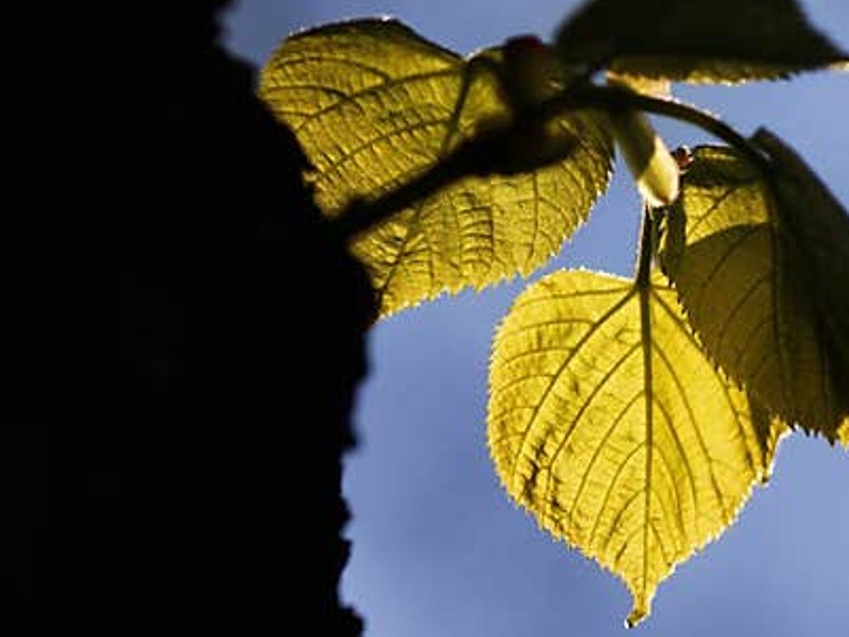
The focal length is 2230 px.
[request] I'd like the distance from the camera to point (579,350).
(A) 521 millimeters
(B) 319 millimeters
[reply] B
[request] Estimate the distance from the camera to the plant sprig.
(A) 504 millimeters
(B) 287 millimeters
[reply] B
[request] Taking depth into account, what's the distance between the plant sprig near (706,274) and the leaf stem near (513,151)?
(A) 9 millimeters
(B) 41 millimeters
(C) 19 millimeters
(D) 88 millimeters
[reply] B
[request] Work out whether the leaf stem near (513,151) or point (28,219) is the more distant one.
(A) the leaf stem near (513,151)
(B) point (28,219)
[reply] A
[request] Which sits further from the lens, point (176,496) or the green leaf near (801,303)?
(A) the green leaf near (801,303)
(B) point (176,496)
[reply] A
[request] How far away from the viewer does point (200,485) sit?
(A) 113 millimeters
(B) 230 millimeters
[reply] B
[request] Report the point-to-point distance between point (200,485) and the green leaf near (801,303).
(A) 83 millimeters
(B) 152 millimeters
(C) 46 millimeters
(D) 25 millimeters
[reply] A
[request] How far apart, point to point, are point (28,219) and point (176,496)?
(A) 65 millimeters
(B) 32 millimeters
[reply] B
